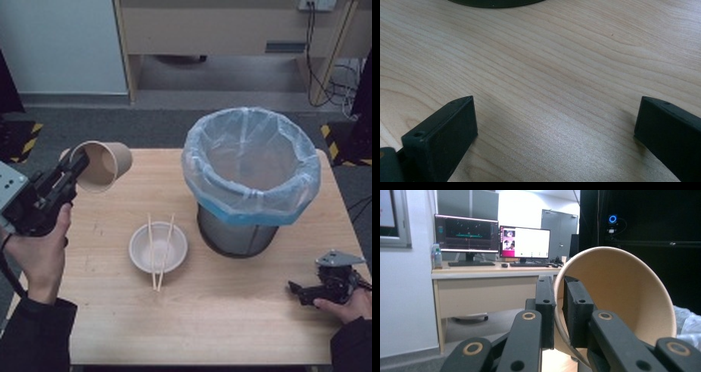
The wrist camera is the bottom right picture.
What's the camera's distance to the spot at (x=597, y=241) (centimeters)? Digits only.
149.9
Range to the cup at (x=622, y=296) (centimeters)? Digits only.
16.7
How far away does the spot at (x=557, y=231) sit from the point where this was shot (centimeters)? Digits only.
476.7
